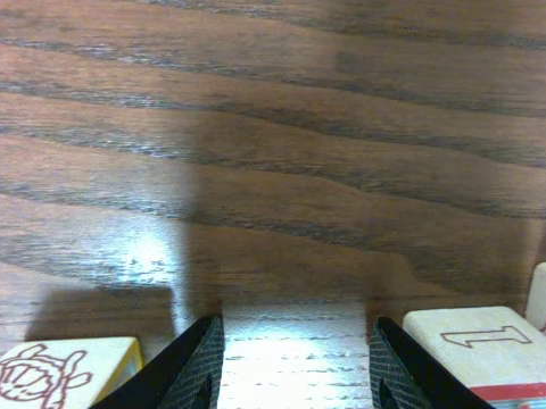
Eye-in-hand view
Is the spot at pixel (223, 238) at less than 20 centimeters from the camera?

yes

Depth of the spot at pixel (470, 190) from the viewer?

9.0 centimeters

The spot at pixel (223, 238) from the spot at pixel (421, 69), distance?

6.2 centimeters

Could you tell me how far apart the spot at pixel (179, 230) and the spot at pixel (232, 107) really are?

3.2 centimeters

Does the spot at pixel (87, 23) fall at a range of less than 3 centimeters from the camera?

no

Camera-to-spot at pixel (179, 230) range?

9.2 centimeters

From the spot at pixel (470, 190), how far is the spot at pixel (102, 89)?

9.1 centimeters

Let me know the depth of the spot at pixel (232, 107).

8.6 centimeters

